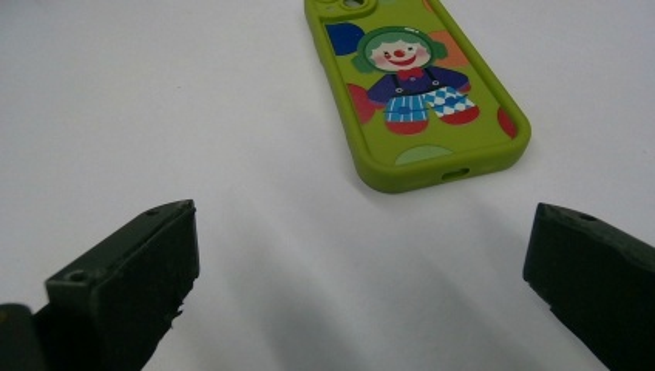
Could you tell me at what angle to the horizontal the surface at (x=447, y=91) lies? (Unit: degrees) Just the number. 1
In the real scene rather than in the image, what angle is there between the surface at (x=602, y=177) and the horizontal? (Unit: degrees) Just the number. 0
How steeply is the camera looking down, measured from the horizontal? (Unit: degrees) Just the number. 58
